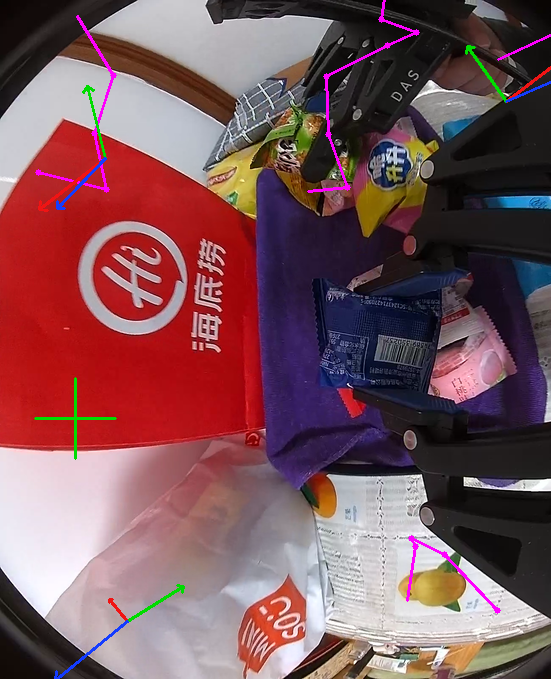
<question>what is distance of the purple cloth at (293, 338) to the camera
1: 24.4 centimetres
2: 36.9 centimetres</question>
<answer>1</answer>
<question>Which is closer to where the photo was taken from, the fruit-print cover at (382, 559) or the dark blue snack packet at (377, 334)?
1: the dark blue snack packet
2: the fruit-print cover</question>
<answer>1</answer>
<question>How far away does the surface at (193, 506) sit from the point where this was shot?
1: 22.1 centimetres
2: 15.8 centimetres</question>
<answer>2</answer>
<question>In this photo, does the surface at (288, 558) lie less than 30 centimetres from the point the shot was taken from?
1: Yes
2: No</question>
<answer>1</answer>
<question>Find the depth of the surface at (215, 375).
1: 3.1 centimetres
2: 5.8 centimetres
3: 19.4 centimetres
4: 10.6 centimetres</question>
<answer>3</answer>
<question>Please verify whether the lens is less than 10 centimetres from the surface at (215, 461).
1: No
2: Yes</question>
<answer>1</answer>
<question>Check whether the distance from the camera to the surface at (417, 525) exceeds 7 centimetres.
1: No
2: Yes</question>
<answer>2</answer>
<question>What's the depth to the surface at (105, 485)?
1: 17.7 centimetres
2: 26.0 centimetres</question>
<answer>1</answer>
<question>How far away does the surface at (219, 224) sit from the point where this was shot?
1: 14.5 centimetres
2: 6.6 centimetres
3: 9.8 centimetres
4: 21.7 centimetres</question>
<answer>4</answer>
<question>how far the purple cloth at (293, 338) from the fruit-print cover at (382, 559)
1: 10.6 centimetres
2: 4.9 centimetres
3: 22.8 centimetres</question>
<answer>3</answer>
